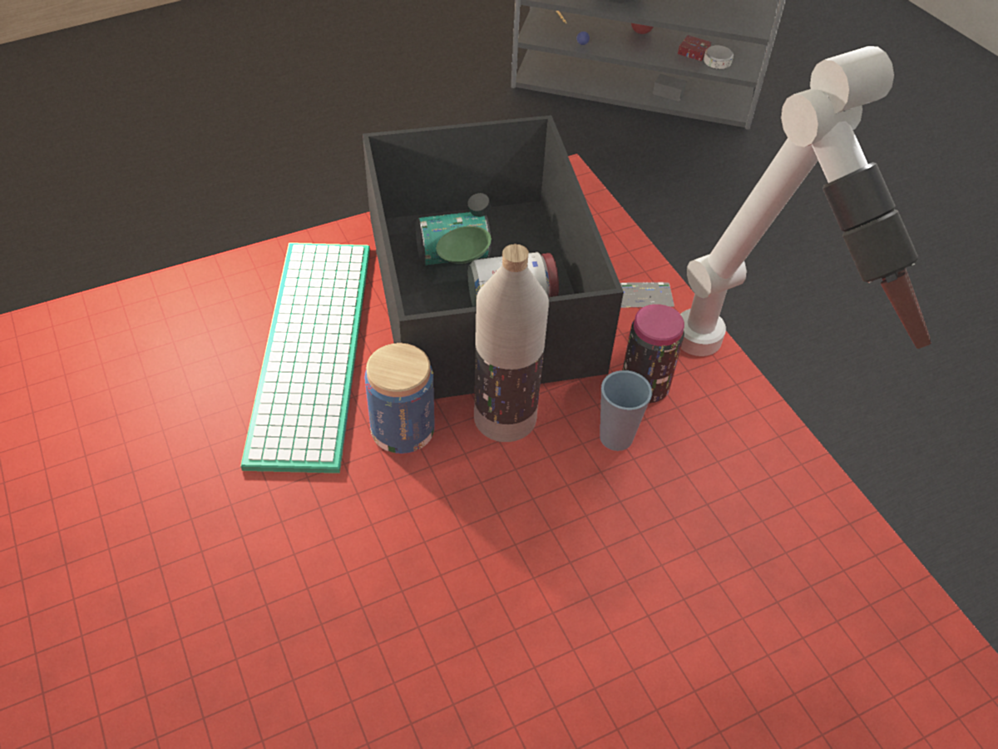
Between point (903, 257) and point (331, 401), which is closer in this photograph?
point (903, 257)

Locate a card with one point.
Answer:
[646, 295]

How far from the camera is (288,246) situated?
1.556 m

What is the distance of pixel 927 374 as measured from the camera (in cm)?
238.4

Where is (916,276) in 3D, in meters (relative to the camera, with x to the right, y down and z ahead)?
(1.136, -0.266, 2.608)

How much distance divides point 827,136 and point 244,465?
81.7 centimetres

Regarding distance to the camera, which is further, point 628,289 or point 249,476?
point 628,289

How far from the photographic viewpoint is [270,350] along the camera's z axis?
4.574ft

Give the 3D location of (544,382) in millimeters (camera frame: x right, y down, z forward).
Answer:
(66, 11, 1388)

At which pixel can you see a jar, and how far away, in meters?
(655, 347), 1.279 meters

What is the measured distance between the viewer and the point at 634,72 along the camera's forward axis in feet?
10.382

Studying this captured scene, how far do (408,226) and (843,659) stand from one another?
36.48 inches

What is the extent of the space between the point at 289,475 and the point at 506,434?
29.5 centimetres

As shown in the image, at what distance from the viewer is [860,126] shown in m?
3.046

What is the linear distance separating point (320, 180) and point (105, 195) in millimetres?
602

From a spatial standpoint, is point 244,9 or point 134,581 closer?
point 134,581

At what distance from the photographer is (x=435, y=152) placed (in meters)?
1.523

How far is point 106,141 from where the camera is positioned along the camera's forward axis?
9.412 feet

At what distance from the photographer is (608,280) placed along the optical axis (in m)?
1.311
